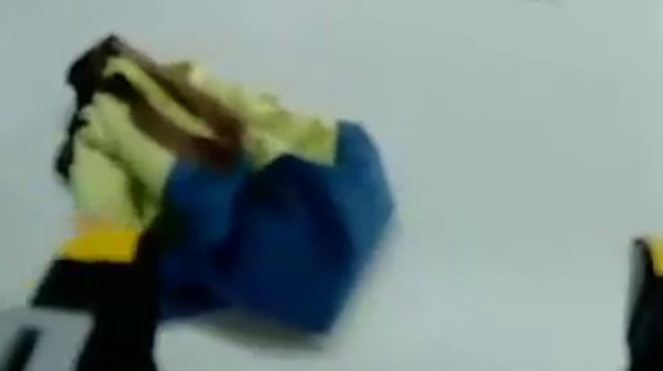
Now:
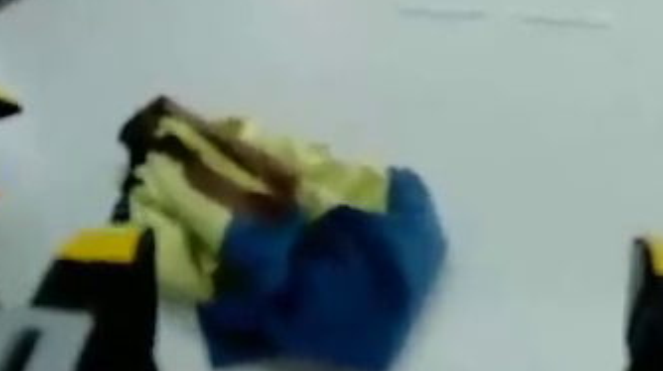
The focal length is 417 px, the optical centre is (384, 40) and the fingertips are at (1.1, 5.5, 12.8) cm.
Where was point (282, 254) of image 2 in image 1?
[226, 203]
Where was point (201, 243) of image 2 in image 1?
[143, 187]
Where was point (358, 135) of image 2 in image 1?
[311, 90]
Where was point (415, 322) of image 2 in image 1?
[359, 279]
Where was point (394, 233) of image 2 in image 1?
[340, 186]
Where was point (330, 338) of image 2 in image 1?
[272, 293]
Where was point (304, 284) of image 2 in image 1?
[247, 235]
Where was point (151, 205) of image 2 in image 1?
[96, 148]
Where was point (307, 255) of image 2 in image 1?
[250, 204]
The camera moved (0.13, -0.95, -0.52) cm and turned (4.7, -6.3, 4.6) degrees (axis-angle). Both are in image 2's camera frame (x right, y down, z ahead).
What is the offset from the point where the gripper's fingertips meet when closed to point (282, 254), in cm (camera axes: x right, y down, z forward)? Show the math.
Same point in image 1: (226, 203)
Lens distortion: too large to triangulate
Depth by eye ≈ 18.4 cm
Right of the camera ≈ -5.1 cm
Down from the camera ≈ 10.7 cm
Offset = (right, down, depth) - fingertips = (-5.1, 10.7, 18.4) - (1.1, 5.5, 12.8) = (-6.2, 5.2, 5.6) cm
Is that point where the fingertips would close? no
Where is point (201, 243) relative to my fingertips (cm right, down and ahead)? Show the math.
Same point in image 1: (143, 187)
Lens distortion: too large to triangulate
Depth by eye ≈ 19.8 cm
Right of the camera ≈ -10.3 cm
Down from the camera ≈ 11.4 cm
Offset = (right, down, depth) - fingertips = (-10.3, 11.4, 19.8) - (1.1, 5.5, 12.8) = (-11.4, 5.9, 7.0) cm
Is that point where the fingertips would close? no
